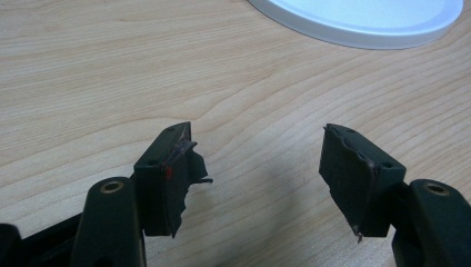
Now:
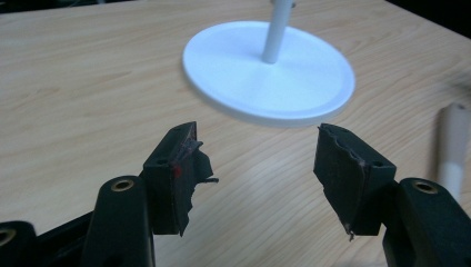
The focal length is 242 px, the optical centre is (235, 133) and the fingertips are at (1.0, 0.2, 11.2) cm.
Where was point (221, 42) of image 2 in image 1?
out of view
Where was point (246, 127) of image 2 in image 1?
[318, 45]
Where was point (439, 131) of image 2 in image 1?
out of view
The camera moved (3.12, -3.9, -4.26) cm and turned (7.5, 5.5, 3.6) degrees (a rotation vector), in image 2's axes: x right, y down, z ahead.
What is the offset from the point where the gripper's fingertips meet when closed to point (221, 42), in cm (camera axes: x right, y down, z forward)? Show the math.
In image 1: out of view, so can't triangulate
Depth ≈ 31.8 cm
Right of the camera = (x - centre x) * depth / focal length = (221 - 235) * 31.8 / 242 = -1.8 cm
Down from the camera = (y - centre y) * depth / focal length = (42 - 133) * 31.8 / 242 = -12.0 cm
Offset = (right, down, depth) - fingertips = (-1.8, -12.0, 31.8) - (1.0, 0.2, 11.2) = (-2.8, -12.2, 20.6) cm
Between the fingers? no
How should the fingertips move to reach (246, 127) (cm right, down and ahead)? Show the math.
In image 1: (318, 45)
Lens distortion: small
With the camera's turn undone = (318, 45) rotated by (-7.5, -5.5, -3.6) degrees = (286, 77)
Disparity in y = 77 - 127 = -50 px
Pixels from centre = 77 - 133 = -56 px
Depth = (focal length * move down - pixels from centre * move ahead) / disparity = (242 * (-3.9) - (-56) * (-4.26)) / (-50) = (-943.8 - 238.56) / (-50) = -1182.36 / (-50) = 23.6 cm
Right of the camera = (x - centre x) * depth / focal length = (246 - 235) * 23.6 / 242 = 1.1 cm
Down from the camera = (y - centre y) * depth / focal length = (127 - 133) * 23.6 / 242 = -0.6 cm
Offset = (right, down, depth) - fingertips = (1.1, -0.6, 23.6) - (1.0, 0.2, 11.2) = (0.1, -0.8, 12.4) cm
Between the fingers? no
